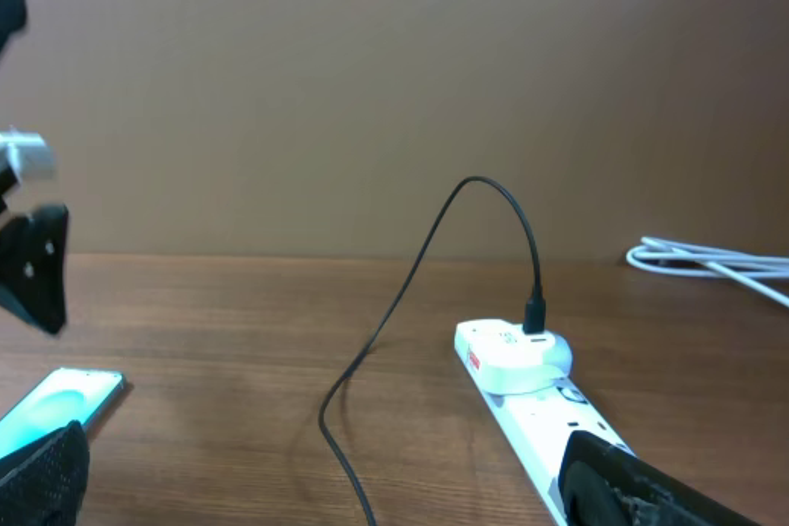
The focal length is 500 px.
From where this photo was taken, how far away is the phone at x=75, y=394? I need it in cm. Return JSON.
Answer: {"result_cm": 39.3}
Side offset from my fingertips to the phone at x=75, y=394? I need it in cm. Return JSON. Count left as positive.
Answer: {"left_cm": 20.2}
